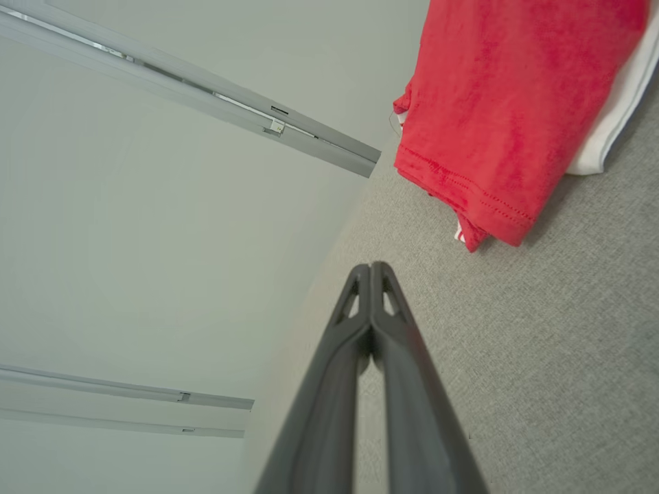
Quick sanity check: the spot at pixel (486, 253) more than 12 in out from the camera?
no
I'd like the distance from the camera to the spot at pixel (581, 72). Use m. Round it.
around 0.13 m
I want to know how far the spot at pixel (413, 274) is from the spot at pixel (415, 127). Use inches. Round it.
around 4 in
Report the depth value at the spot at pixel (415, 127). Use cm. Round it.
around 22 cm
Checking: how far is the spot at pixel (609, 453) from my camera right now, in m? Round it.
around 0.12 m
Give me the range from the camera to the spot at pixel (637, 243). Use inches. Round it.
around 5 in
